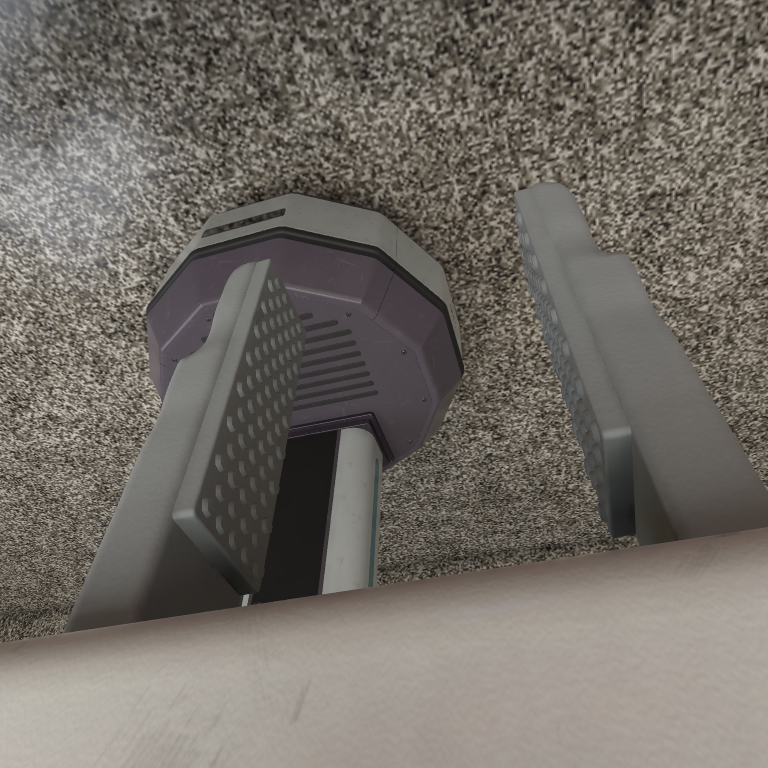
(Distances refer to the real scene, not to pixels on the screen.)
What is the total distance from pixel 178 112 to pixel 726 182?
34.58 inches

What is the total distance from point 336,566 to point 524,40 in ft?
2.556

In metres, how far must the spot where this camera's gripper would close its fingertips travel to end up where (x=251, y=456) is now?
0.066

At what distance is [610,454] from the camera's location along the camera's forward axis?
0.239ft

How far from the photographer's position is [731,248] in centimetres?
105.9

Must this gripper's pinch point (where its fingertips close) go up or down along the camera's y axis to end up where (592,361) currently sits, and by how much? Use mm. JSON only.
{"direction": "down", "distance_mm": 29}

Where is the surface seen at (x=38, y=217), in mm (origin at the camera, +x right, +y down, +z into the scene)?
(-611, -294, 1065)

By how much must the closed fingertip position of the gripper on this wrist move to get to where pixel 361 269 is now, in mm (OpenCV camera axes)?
(-37, -134, 732)

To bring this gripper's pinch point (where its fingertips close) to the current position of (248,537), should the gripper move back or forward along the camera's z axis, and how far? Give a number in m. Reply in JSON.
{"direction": "back", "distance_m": 0.047}

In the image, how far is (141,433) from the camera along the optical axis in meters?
1.466

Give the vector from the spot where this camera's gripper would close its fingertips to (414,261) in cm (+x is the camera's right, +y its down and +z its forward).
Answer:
(4.5, -16.4, 82.2)

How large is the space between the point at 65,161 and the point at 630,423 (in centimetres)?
113.6

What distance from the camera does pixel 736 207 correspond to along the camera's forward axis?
3.299 feet

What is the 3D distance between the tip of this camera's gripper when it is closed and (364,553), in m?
0.773

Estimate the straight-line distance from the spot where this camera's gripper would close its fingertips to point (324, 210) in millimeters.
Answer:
836

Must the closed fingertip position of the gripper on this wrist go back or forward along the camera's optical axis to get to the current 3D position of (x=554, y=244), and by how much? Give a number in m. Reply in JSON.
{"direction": "back", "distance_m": 0.039}

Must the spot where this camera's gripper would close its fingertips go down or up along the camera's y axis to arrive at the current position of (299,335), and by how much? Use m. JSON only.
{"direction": "down", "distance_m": 0.021}

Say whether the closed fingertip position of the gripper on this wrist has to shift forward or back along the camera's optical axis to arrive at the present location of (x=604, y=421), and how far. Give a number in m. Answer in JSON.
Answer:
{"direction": "back", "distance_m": 0.070}

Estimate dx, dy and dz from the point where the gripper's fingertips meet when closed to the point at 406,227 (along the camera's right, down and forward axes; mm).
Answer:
(35, -242, 911)

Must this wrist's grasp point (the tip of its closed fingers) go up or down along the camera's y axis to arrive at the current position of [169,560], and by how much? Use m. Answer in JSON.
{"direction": "down", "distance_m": 0.055}
